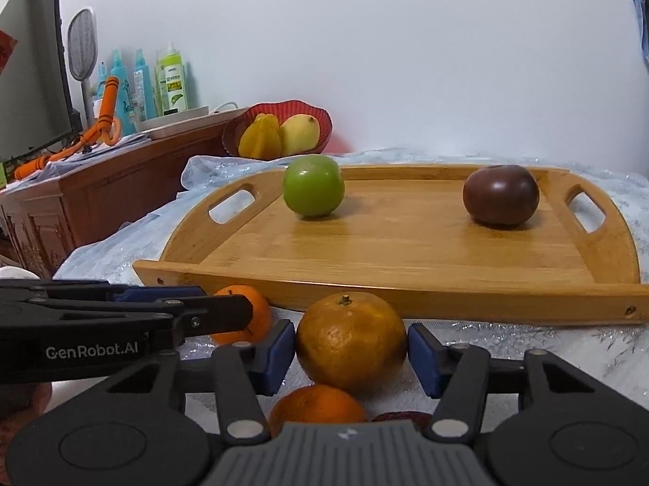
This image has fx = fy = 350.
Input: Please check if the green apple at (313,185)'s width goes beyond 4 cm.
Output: yep
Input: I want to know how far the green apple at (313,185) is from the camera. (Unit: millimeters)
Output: 308 mm, roughly.
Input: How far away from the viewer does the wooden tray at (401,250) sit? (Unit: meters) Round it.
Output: 0.26 m or so.
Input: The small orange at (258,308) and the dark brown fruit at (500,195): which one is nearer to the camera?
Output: I'd say the small orange.
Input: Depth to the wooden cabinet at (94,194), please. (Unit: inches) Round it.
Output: Around 17 in.
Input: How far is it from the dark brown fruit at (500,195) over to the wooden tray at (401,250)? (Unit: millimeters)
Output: 91 mm
